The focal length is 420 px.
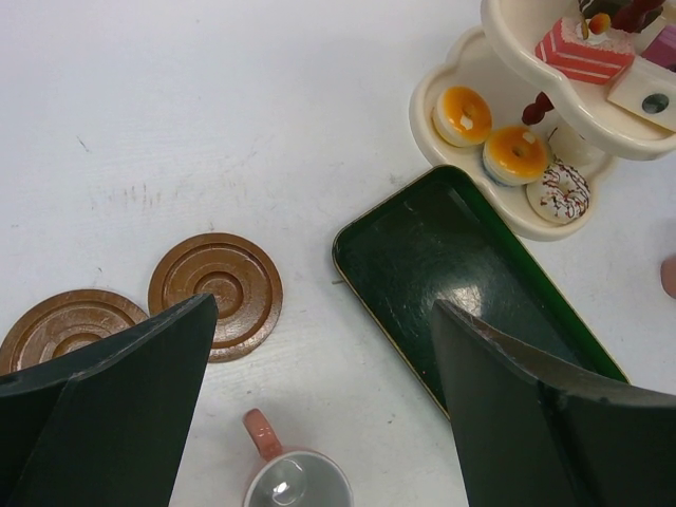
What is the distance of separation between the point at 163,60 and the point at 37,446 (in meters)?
0.424

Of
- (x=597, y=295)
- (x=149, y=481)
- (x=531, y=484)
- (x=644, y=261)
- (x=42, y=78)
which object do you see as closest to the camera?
(x=531, y=484)

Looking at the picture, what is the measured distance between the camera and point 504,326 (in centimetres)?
41.7

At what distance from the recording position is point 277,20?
0.451m

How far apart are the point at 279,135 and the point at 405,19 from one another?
0.779 feet

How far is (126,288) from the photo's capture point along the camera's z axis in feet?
1.108

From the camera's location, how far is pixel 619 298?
47.1 centimetres

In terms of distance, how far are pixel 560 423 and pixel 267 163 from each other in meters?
0.372

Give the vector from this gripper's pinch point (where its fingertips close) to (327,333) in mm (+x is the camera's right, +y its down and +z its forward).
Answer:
(-2, 50, 223)

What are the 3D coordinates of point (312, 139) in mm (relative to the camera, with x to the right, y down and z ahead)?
(-24, -120, 421)

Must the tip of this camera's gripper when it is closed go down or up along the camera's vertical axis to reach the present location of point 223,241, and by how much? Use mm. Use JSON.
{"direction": "up", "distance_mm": 32}

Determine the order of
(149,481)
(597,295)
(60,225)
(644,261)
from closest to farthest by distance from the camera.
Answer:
(149,481) → (60,225) → (597,295) → (644,261)

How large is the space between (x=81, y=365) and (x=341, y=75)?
43.6 cm

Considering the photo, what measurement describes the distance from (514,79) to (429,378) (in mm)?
378

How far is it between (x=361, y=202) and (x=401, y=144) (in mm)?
87

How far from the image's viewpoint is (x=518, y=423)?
78 mm

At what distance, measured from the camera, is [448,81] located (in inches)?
18.89

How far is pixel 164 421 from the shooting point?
0.108 metres

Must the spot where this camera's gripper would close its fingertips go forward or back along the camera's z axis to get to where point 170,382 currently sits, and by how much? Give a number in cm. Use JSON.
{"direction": "back", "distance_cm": 3.9}

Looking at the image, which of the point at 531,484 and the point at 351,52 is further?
the point at 351,52

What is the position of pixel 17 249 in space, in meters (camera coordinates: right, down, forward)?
(-0.252, -0.007, 0.324)

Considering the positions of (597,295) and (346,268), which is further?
(597,295)

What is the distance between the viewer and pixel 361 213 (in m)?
0.414

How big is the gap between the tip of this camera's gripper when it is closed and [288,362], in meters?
0.221

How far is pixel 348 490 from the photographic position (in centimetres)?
25.7

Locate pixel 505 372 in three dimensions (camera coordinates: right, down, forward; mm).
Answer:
(34, 23, 84)

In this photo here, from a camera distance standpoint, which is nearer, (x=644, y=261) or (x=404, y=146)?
(x=404, y=146)
